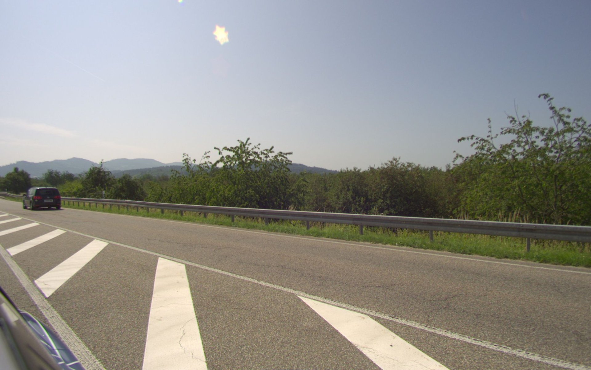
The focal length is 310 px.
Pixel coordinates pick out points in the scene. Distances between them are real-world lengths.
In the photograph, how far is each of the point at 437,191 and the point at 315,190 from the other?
11.9 m

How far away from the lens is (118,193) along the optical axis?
42.0m

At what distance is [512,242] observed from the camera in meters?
8.86

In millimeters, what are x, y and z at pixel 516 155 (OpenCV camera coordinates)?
(8544, -1032, 11662)

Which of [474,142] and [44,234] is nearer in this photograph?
[44,234]

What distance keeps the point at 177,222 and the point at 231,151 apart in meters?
8.35

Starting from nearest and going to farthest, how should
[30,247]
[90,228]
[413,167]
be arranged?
[30,247]
[90,228]
[413,167]

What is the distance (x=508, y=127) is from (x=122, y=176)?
42.9 meters

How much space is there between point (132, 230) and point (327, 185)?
28325 millimetres

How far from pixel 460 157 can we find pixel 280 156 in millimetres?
11592

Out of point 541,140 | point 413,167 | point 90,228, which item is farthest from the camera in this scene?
point 413,167

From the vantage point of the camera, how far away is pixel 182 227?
12.1 metres

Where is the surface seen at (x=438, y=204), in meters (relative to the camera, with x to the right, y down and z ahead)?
(11.88, 1.60, 24.72)

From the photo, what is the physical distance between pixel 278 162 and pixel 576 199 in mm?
16528

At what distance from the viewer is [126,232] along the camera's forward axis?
35.6 ft

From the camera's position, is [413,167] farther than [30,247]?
Yes

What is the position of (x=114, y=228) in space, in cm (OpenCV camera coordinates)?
(-681, 169, 1182)

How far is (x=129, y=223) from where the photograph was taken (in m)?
14.0

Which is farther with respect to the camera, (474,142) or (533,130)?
(474,142)

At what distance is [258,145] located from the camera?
24.9 meters

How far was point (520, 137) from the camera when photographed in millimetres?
13076

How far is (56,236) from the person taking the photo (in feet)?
32.6

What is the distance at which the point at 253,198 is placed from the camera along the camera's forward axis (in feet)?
66.5
